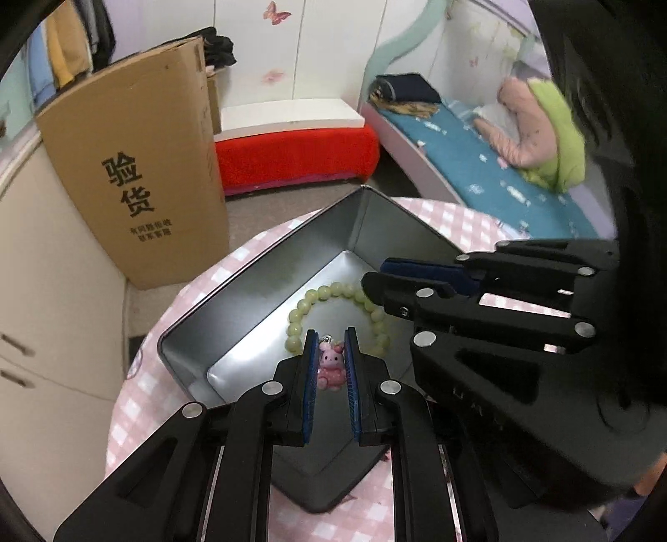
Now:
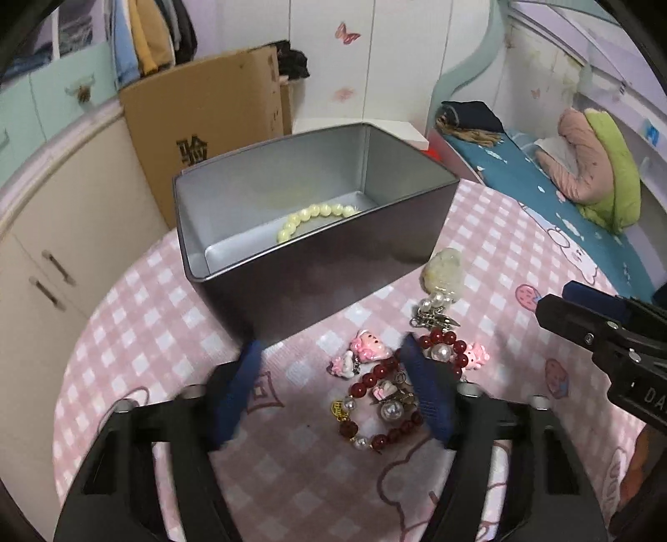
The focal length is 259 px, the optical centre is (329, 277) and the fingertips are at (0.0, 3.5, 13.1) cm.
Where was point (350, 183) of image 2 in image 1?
[342, 248]
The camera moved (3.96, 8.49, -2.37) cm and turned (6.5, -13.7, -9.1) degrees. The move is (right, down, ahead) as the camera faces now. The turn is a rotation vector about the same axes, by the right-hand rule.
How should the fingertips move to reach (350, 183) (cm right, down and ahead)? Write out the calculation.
In image 1: (342, 248)
Lens distortion: small
With the camera's turn undone = (342, 248) rotated by (-6.5, 13.7, 9.1) degrees = (408, 284)
Disparity in y = 284 - 183 = 101 px
Pixels from centre = 284 - 277 = 7 px
Depth = (focal length * move down - pixels from centre * move ahead) / disparity = (259 * 8.49 - 7 * (-2.37)) / 101 = (2198.91 - (-16.59)) / 101 = 2215.5 / 101 = 21.9 cm
Right of the camera ≈ 1.9 cm
Down from the camera ≈ -8.4 cm
From the fingertips = (right, down, depth) - fingertips = (1.9, -8.4, 21.9) - (0.0, 3.5, 13.1) = (1.9, -11.9, 8.8) cm
Between the fingers? no
